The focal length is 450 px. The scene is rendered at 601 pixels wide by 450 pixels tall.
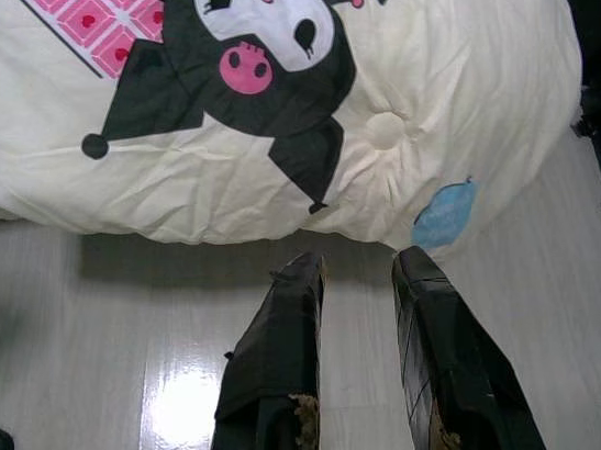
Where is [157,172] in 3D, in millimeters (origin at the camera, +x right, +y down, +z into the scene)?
(-113, -42, 355)

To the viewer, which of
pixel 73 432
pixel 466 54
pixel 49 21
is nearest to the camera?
pixel 49 21

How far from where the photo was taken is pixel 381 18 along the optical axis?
0.359 m

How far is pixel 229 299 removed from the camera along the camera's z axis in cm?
73.1

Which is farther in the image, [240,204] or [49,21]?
[240,204]

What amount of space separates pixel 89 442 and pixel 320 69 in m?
0.599

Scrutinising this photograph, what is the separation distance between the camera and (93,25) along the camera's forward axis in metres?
0.314

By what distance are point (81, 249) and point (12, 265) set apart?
0.099m

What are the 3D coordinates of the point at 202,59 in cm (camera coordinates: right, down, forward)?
(-7.4, -12.5, 33.4)

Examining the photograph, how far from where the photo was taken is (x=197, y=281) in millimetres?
733

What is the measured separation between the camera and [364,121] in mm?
387

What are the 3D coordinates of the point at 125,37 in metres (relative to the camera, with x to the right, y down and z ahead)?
(-0.126, -0.135, 0.319)

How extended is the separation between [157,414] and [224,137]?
47.9 cm

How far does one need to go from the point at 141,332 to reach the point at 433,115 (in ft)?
1.764

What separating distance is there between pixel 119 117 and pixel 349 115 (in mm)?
185

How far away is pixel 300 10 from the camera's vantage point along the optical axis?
338mm

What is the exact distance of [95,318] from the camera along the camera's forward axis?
27.04 inches

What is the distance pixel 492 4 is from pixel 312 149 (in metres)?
0.218

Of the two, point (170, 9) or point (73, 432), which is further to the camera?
point (73, 432)

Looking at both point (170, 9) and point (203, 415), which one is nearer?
point (170, 9)

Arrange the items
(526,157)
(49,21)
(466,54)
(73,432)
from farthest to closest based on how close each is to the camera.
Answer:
(73,432)
(526,157)
(466,54)
(49,21)

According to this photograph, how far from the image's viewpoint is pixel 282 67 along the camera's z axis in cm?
34.7

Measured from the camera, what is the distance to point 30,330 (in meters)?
0.668
